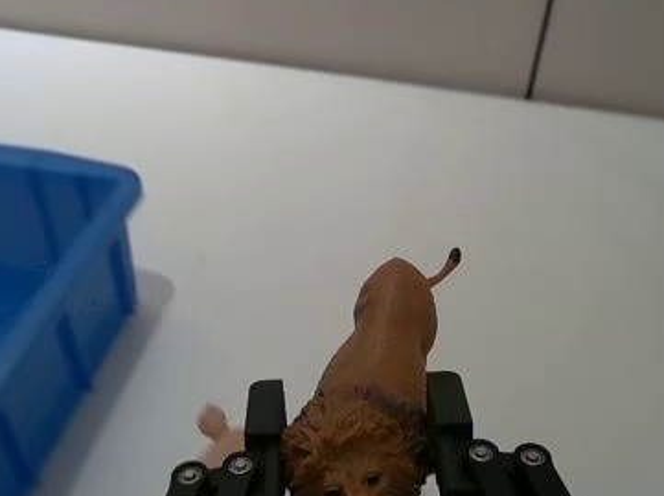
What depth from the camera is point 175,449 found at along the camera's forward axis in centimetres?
30.0

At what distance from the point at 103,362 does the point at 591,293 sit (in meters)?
0.244

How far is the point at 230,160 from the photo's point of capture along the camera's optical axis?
1.483 feet

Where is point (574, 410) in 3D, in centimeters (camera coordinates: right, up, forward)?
(10.7, -7.2, 32.2)

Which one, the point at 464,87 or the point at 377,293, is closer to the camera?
the point at 377,293

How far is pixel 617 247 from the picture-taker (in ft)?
1.328

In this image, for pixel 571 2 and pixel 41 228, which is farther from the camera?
pixel 571 2

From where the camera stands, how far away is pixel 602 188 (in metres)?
0.445

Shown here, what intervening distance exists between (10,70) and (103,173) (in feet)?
0.866

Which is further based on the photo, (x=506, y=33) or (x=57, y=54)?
(x=57, y=54)

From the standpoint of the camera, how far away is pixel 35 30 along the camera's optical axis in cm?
57.8

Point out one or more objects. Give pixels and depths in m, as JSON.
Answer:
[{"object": "orange-brown doll", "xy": [370, 406], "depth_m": 0.159}]

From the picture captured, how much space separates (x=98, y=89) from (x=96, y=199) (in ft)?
0.697

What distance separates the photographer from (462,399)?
0.529ft

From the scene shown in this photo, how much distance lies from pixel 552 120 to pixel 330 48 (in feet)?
0.561

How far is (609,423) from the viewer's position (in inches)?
12.46

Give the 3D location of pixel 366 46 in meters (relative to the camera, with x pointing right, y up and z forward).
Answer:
(0.026, 0.149, 0.531)

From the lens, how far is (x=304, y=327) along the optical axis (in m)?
0.352
